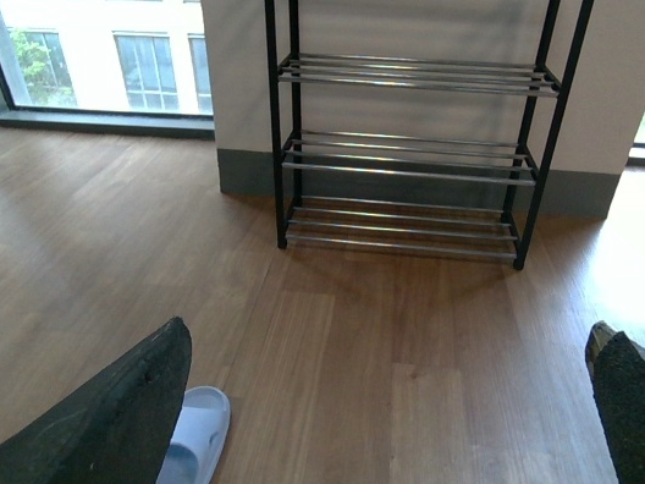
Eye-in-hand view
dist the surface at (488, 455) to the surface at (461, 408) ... 3 inches
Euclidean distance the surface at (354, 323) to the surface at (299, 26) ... 24 inches
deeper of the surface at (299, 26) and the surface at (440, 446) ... the surface at (299, 26)
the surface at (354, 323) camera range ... 32 inches
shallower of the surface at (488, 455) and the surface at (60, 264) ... the surface at (488, 455)
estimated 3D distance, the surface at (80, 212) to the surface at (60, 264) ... 9 inches
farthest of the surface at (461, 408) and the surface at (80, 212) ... the surface at (80, 212)
